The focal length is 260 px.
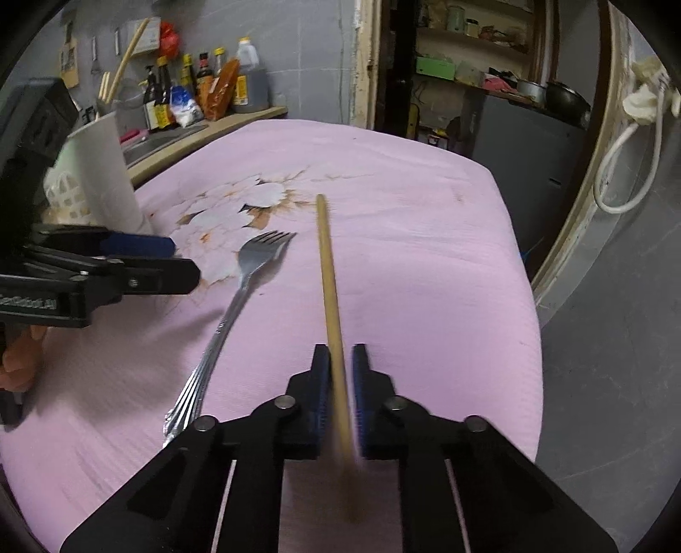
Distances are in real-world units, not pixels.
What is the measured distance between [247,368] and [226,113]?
0.80 meters

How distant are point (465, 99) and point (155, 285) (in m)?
1.50

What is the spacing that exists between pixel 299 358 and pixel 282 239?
0.318 feet

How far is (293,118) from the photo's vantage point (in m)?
0.68

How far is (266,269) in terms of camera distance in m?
0.17

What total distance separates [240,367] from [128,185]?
18.2 cm

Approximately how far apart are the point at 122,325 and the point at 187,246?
0.273 feet

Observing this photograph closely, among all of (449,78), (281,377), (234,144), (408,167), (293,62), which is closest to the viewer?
(281,377)

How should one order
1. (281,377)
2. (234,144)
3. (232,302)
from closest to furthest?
(281,377)
(232,302)
(234,144)

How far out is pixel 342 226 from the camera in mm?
206

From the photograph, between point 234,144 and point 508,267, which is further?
point 234,144

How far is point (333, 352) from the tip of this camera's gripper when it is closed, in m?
0.005

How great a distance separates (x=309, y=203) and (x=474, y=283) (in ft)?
0.52

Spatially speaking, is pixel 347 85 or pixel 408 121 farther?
pixel 408 121

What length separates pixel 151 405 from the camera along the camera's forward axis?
0.10 meters

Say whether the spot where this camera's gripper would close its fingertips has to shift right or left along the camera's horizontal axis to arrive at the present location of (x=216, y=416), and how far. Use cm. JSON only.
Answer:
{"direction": "left", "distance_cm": 6.0}

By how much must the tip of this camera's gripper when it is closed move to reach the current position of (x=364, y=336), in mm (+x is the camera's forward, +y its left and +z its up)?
(6, -13, 9)

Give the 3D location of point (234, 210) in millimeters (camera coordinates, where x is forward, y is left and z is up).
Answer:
(221, 95, 68)

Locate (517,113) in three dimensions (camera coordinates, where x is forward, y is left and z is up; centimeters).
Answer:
(64.0, -66.4, 63.1)

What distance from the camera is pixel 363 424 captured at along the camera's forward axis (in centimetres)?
7.4

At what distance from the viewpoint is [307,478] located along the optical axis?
8.7 centimetres

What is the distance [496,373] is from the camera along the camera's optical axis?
0.379 feet

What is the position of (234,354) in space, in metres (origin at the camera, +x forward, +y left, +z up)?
(0.129, 0.055, -0.038)

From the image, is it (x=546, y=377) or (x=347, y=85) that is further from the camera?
(x=546, y=377)

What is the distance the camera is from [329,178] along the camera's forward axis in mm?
268

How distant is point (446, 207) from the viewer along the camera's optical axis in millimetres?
228

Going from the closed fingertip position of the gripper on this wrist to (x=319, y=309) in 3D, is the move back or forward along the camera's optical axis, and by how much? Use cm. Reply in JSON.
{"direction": "forward", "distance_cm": 2.1}
